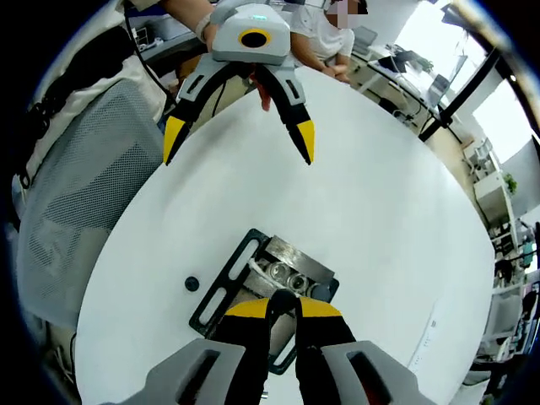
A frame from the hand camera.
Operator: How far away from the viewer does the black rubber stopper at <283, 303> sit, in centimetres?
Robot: 12 centimetres
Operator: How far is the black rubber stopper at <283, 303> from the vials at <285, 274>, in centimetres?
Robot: 5 centimetres
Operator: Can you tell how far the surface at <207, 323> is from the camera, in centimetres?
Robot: 18 centimetres
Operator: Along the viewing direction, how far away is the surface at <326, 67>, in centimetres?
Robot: 69 centimetres
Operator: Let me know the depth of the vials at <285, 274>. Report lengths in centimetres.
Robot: 17 centimetres
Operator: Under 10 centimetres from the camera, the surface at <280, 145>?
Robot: no
